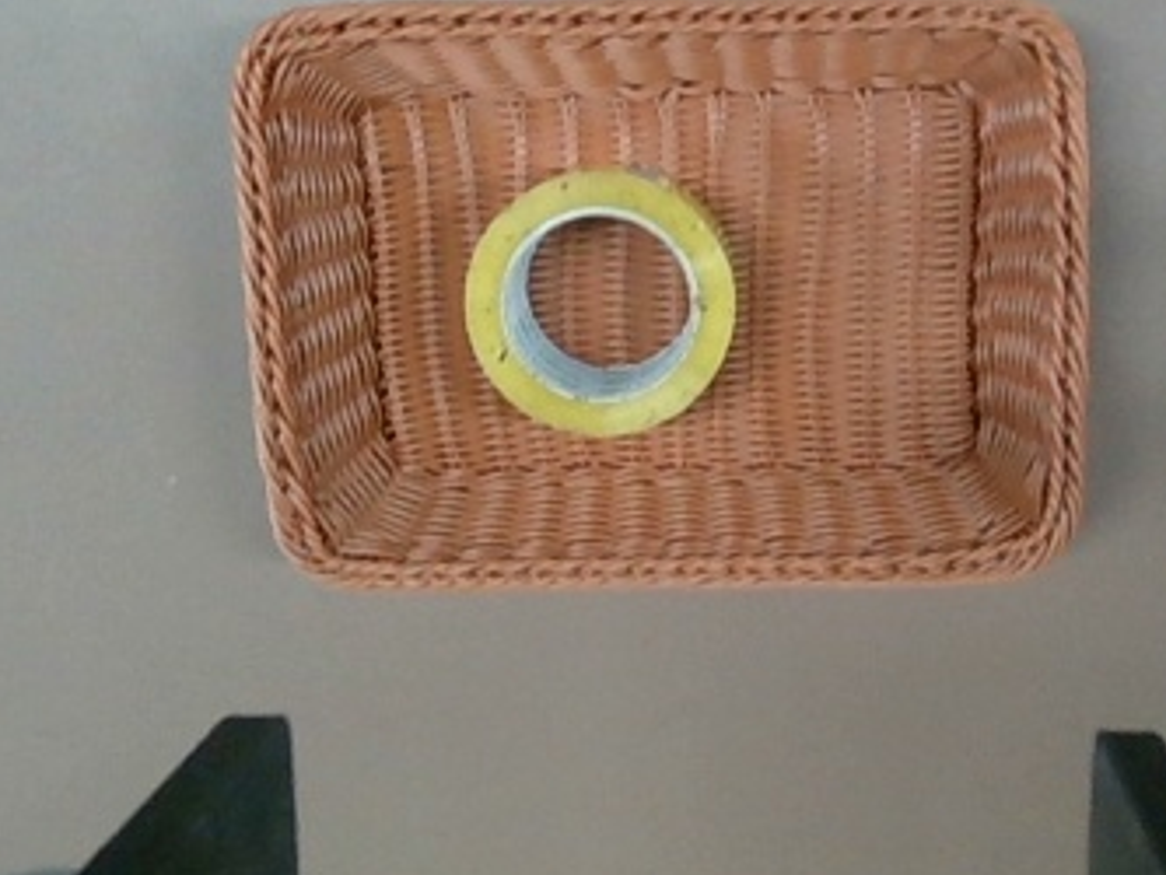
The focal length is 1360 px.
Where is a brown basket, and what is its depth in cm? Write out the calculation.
Position in the image: (884, 152)
Opposite edges: (248, 297), (1085, 287)
Size in pixels = sqrt((1085 - 248)**2 + (297 - 287)**2) = 837 px
True size ~ 34.5 cm
Depth = focal length * true size / size in pixels = 1360 * 34.5 / 837 = 56.1 cm
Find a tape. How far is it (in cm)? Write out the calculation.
Position in the image: (547, 383)
Opposite edges: (467, 302), (733, 302)
Size in pixels = 733 - 467 = 266 px
True size ~ 11.0 cm
Depth = focal length * true size / size in pixels = 1360 * 11.0 / 266 = 56.2 cm
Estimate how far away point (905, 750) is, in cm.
66.0
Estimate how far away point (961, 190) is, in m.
0.613
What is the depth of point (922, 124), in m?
0.607
